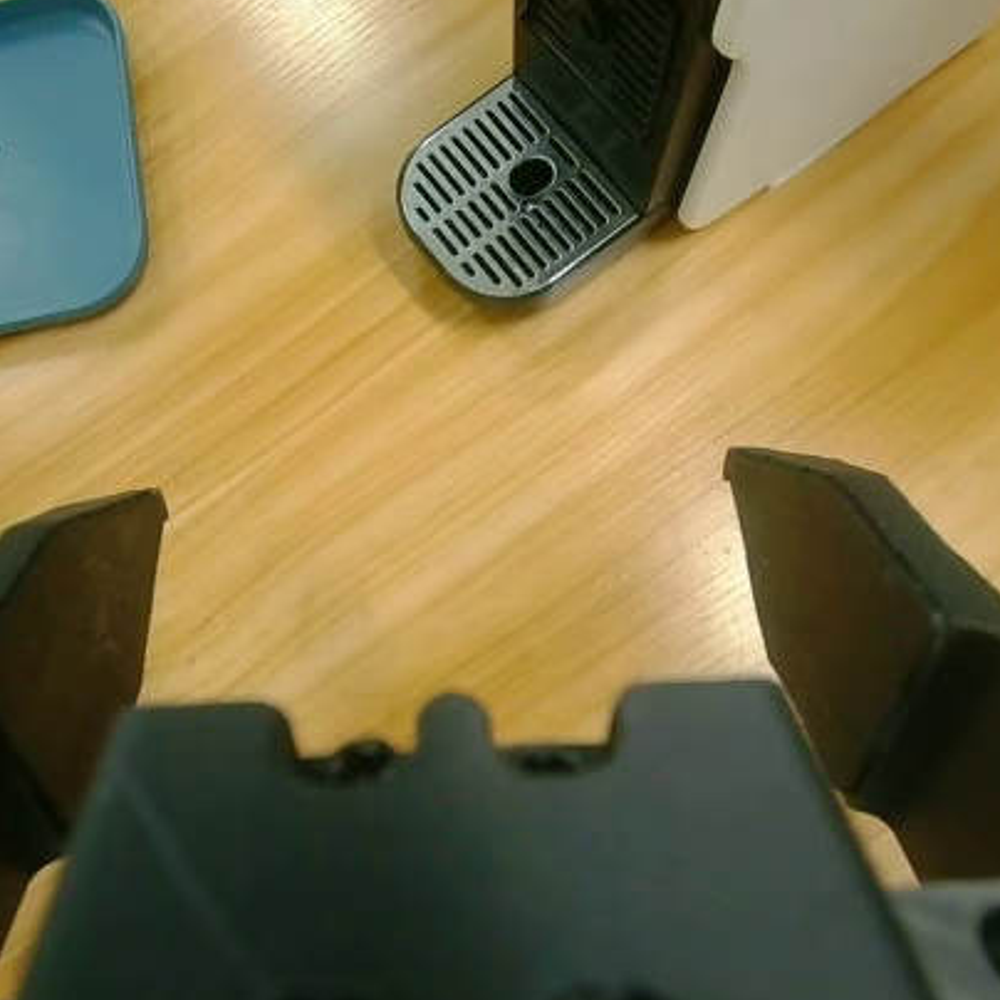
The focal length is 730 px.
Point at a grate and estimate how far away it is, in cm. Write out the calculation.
Pixel: (508, 204)
Edges: (442, 129), (567, 273)
Size in pixels = sqrt((567 - 442)**2 + (273 - 129)**2) = 191 px
Real size ~ 8.2 cm
Distance from the camera = focal length * real size / size in pixels = 730 * 8.2 / 191 = 31.3 cm
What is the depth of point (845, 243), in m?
0.309
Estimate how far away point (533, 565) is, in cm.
29.7
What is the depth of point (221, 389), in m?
0.319
